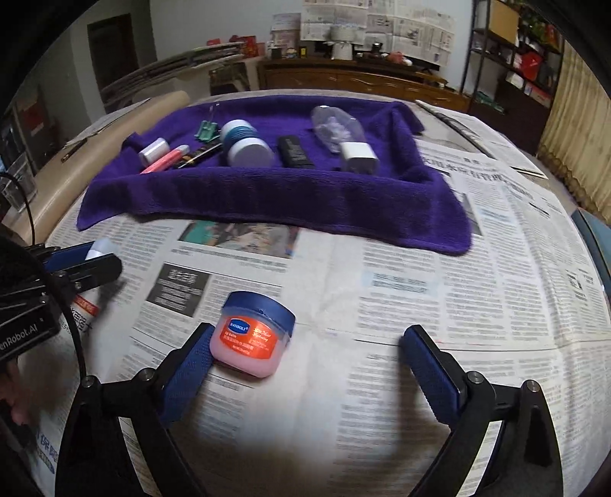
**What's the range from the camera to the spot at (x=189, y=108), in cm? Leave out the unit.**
28.0

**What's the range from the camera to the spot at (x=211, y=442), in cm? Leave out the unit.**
8.1

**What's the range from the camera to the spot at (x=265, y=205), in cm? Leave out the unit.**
15.5

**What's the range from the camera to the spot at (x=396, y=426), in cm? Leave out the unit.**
8.7

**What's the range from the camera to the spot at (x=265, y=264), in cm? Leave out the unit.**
14.3

